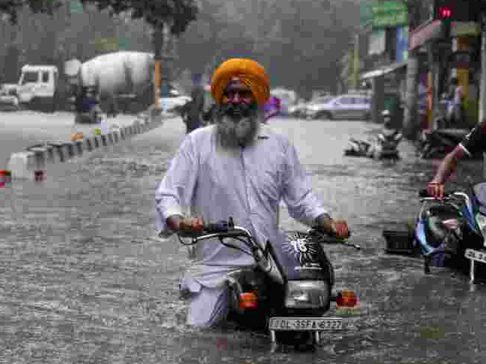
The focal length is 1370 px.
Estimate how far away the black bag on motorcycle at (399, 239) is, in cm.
1060.9
